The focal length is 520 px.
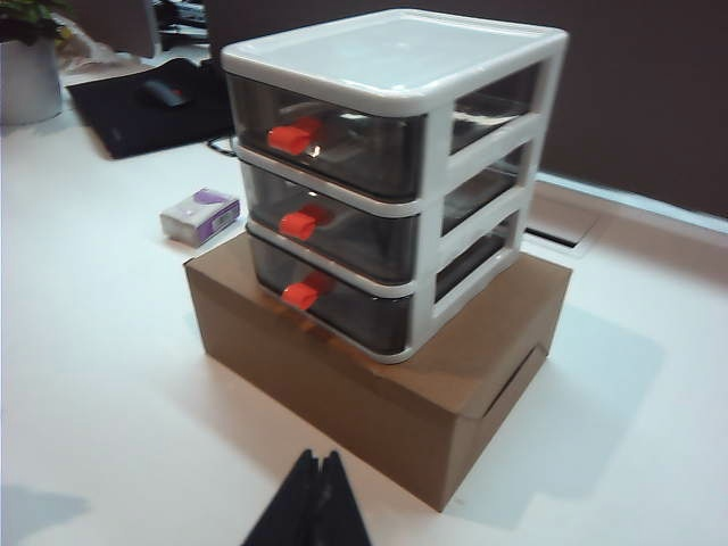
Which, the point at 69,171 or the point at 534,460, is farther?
the point at 69,171

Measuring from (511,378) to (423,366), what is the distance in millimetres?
83

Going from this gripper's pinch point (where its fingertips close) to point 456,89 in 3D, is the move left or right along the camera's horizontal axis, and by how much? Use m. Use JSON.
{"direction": "right", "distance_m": 0.047}

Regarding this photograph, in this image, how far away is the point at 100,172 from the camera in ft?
2.349

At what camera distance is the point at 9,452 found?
14.01 inches

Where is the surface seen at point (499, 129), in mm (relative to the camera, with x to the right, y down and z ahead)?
(72, -79, 288)

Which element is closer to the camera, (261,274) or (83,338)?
(261,274)

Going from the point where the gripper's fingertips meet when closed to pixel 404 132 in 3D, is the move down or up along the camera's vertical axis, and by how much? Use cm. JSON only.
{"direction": "up", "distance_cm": 9.6}

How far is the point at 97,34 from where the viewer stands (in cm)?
115.5

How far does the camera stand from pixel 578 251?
1.846ft

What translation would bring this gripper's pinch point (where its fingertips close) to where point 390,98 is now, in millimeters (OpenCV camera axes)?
(17, -108, 115)

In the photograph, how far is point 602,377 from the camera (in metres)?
0.417

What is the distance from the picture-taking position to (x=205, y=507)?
0.325 metres

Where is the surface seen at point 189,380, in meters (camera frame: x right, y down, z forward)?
(-0.143, 0.086, 0.410)

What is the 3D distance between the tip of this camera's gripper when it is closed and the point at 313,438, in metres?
0.284

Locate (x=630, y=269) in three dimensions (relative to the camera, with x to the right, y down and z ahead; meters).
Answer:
(0.269, -0.002, 0.537)

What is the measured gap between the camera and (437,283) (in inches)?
13.01

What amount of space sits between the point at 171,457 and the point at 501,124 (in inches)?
11.91

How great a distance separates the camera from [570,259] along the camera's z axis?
55.1cm

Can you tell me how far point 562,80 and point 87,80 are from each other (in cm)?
92.6

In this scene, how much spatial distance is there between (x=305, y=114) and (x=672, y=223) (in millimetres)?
534

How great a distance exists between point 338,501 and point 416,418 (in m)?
0.216

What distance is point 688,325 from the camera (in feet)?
1.530

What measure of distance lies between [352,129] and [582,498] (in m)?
0.272

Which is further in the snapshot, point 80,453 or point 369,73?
point 80,453

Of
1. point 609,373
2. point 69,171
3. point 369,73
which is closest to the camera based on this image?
point 369,73

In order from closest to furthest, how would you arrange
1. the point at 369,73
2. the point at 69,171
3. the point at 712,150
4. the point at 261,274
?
the point at 369,73, the point at 261,274, the point at 712,150, the point at 69,171
